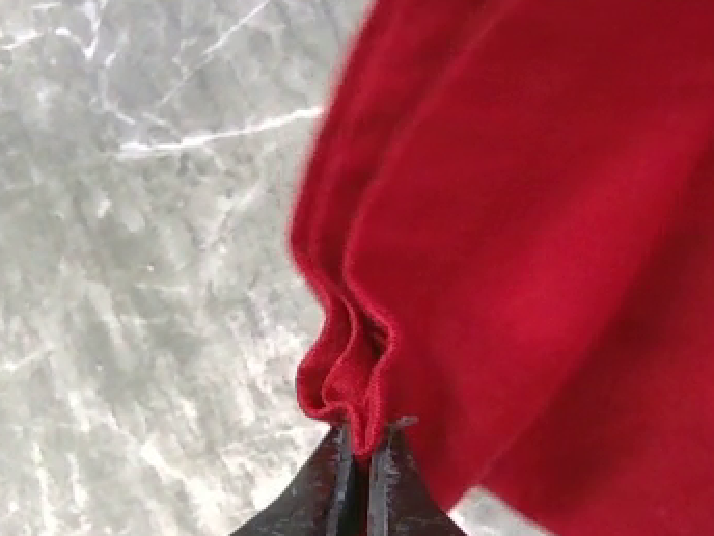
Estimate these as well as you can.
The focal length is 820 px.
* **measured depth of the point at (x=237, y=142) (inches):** 11.7
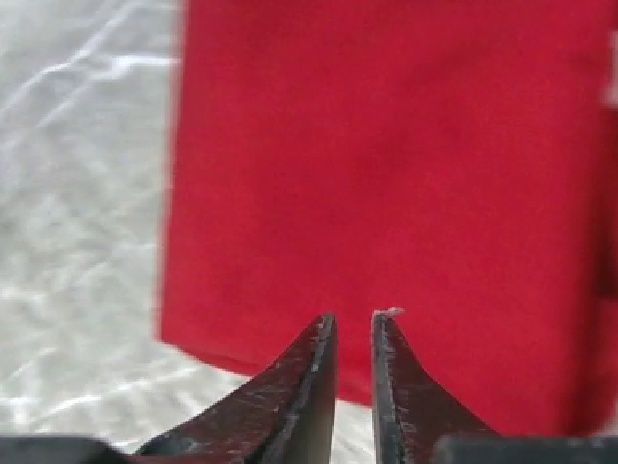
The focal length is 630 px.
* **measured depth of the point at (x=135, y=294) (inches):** 14.4
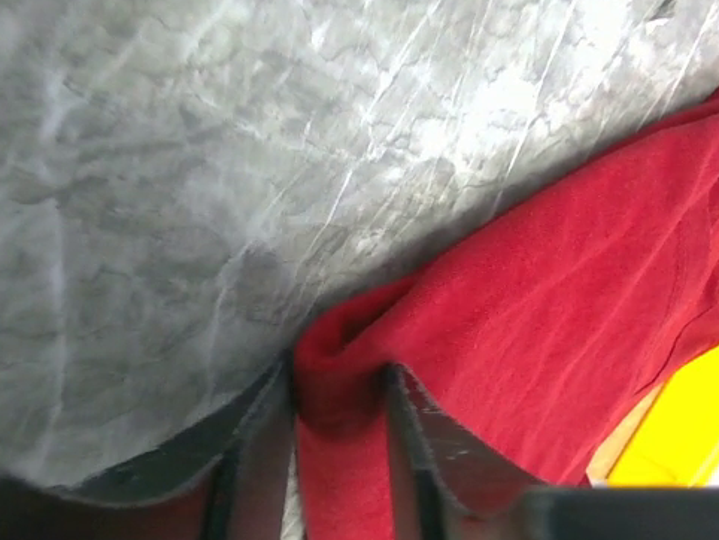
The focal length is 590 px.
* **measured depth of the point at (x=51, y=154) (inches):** 3.6
